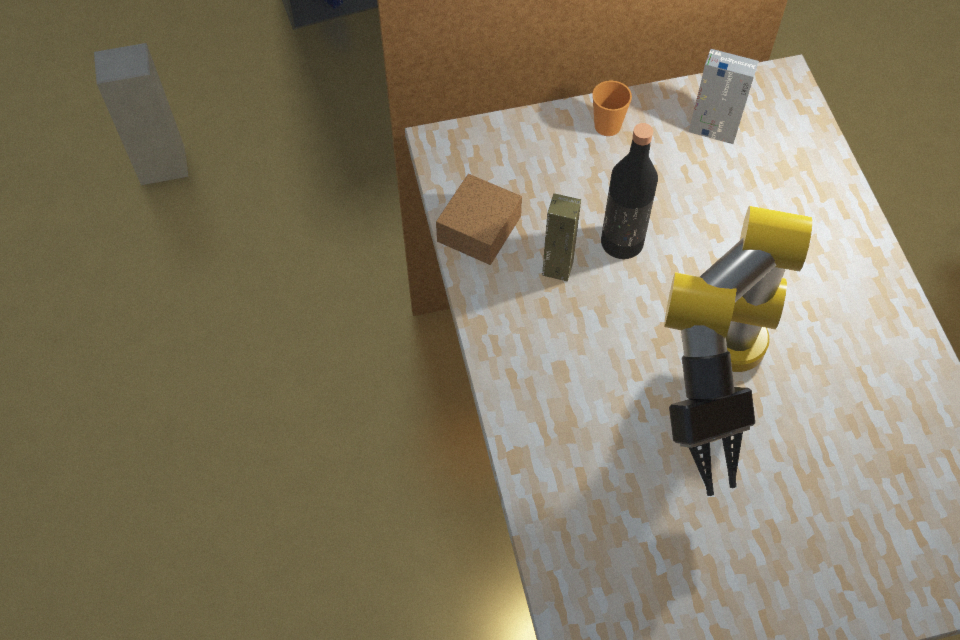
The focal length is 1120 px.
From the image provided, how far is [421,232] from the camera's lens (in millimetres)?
2617

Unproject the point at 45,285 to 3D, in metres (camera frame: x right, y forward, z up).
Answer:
(-1.163, 2.988, 0.092)

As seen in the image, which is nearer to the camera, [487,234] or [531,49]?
[487,234]

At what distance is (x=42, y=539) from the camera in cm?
263.4

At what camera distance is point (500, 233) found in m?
1.914

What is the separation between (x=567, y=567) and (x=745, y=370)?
1.469 ft

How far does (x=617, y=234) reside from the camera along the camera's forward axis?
6.202 feet

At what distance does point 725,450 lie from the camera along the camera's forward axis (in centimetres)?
164.4

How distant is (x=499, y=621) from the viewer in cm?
253.3

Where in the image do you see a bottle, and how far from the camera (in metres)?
[630,198], 1.796 metres

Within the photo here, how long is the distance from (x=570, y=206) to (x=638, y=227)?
15.5 centimetres

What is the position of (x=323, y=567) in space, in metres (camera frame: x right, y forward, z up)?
(-0.364, 2.598, -0.576)

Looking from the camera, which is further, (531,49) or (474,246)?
(531,49)

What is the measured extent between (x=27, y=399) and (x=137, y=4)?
137.9 cm

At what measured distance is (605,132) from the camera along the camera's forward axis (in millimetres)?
2075

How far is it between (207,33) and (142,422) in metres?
1.317

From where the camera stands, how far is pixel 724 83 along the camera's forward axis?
1954 mm

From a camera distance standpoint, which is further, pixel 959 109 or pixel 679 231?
pixel 959 109
